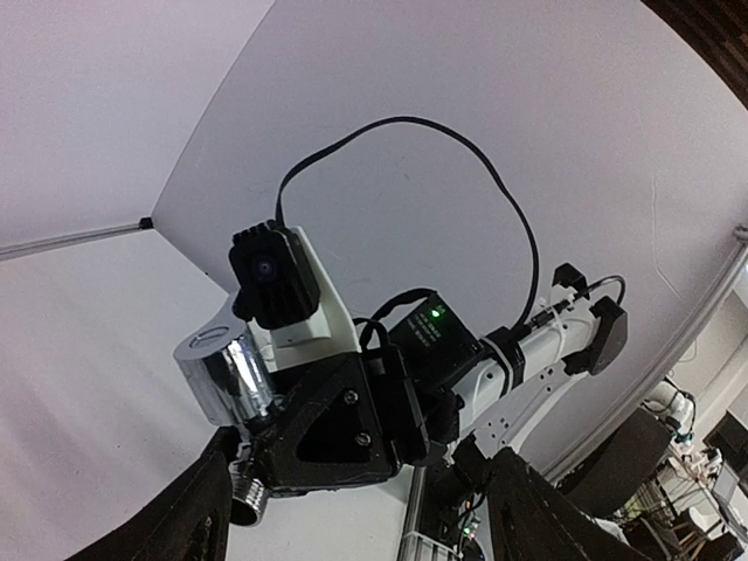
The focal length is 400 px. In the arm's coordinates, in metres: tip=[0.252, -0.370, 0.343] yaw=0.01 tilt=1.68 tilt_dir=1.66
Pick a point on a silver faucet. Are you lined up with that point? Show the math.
Silver faucet: at (222, 375)
Where the gripper would land if it went straight down: below the picture
Error right in the picture: about -0.044 m
Error up in the picture: about 0.032 m
Picture right, in the arm's axes = (cos(yaw), sin(yaw)) = (cos(0.01), sin(0.01)) = (1.000, 0.010)
Picture up, in the arm's axes = (-sin(yaw), cos(yaw)) = (-0.010, 1.000)
Move = error right * picture right + error up * picture up = -0.044 * (1.000, 0.010) + 0.032 * (-0.010, 1.000) = (-0.044, 0.032) m
Target = tip + move = (0.252, -0.370) + (-0.044, 0.032) = (0.208, -0.338) m
Length of the move = sqrt((-0.044)^2 + 0.032^2) = 0.054 m
Lined up (within 0.02 m)? 0.054 >= 0.02, so no
